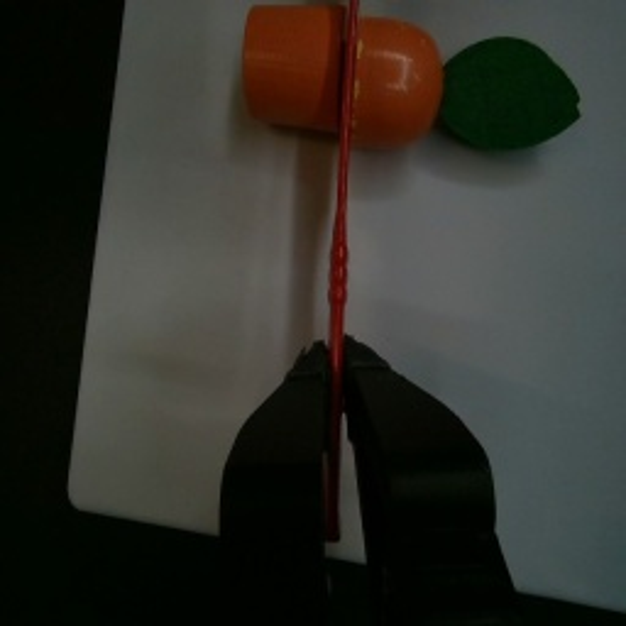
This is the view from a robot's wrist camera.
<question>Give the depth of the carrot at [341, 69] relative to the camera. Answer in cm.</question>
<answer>about 13.9 cm</answer>
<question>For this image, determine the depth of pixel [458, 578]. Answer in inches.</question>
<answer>about 2.6 in</answer>
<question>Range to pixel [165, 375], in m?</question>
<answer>about 0.160 m</answer>
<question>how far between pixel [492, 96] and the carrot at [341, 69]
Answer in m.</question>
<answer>about 0.063 m</answer>
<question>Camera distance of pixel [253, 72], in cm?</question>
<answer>about 14.2 cm</answer>
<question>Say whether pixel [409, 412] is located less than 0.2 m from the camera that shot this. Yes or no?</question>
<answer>yes</answer>
